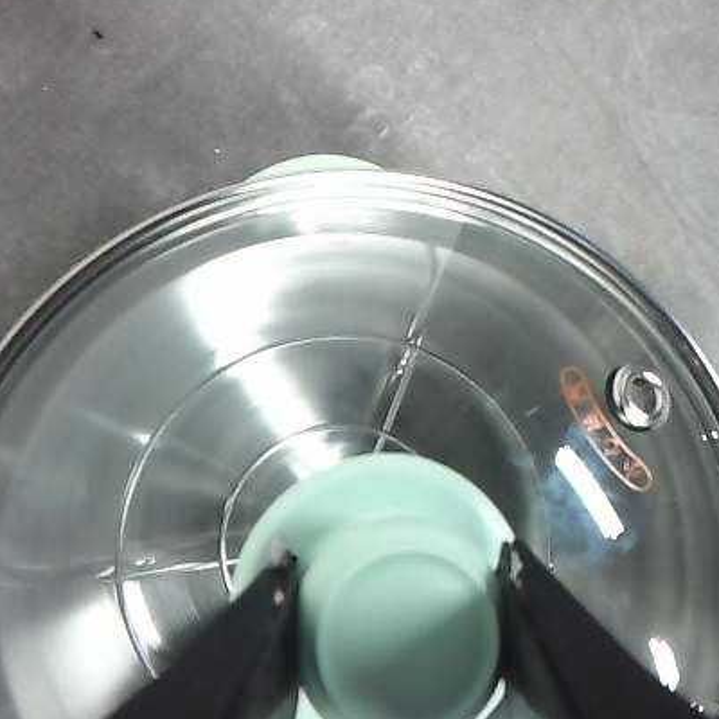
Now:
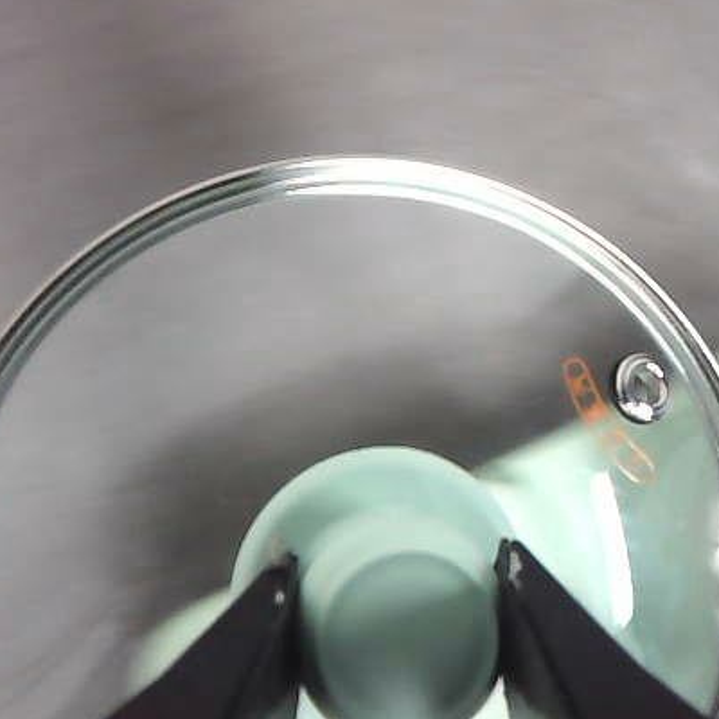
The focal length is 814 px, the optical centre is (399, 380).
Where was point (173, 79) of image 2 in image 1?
out of view
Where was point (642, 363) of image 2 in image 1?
moved
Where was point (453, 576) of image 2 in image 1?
moved
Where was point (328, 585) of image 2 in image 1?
moved
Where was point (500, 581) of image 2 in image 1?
on the gripper
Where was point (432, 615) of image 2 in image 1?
moved
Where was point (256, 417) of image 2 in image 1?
out of view
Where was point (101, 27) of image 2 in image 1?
out of view
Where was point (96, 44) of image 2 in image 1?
out of view
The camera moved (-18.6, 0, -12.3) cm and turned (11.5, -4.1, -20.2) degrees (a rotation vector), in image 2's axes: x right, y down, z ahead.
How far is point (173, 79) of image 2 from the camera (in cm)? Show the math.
In image 1: out of view, so can't triangulate
Estimated depth ≈ 42.7 cm
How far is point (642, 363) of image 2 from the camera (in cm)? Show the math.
In image 1: it moved, so can't triangulate
Estimated depth ≈ 16.2 cm
